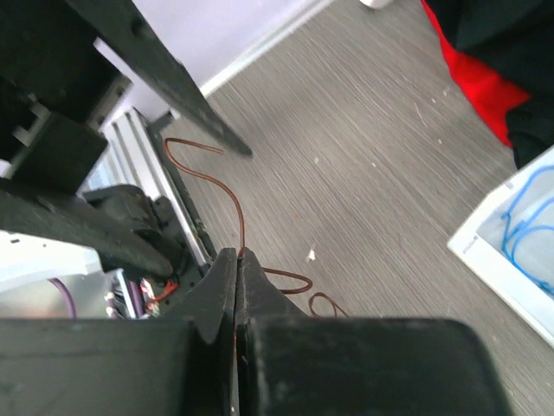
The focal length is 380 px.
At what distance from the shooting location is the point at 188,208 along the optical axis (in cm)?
51.9

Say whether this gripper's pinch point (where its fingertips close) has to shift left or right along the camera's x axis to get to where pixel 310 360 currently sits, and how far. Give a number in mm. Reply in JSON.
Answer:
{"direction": "right", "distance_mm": 20}

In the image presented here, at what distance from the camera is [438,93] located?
0.452 metres

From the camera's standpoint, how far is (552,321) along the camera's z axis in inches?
11.77

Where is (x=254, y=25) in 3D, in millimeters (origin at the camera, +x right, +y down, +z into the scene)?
(-39, -312, 643)

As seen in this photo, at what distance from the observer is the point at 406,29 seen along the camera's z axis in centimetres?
50.3

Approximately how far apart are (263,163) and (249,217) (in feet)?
0.255

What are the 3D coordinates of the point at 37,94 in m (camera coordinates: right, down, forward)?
(-0.104, -0.050, 0.154)

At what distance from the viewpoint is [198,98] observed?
17.6cm

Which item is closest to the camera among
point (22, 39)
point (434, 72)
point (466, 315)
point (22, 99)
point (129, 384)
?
point (129, 384)

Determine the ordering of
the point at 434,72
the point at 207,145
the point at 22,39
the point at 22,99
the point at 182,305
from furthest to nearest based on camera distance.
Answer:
the point at 207,145
the point at 434,72
the point at 22,99
the point at 22,39
the point at 182,305

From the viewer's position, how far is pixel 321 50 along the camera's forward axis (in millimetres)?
542

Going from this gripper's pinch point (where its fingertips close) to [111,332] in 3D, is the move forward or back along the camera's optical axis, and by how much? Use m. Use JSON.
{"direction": "back", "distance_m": 0.116}

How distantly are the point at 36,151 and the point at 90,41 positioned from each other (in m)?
0.059

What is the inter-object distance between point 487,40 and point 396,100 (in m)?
0.105

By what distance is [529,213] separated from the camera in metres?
0.364

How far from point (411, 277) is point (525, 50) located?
9.79 inches

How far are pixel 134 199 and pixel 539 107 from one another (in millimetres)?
414

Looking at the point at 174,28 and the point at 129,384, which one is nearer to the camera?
the point at 129,384

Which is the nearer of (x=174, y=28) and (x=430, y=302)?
(x=430, y=302)

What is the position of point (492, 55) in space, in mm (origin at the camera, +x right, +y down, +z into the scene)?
(221, -157, 405)

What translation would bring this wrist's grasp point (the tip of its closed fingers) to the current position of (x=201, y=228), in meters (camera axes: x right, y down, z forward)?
(-0.085, 0.007, 0.346)

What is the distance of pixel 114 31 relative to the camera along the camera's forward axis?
14.7 centimetres

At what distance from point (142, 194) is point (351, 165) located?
0.244m

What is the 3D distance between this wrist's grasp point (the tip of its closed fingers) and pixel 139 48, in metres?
0.098

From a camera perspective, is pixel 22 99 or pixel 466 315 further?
pixel 466 315

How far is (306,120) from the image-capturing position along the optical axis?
503 millimetres
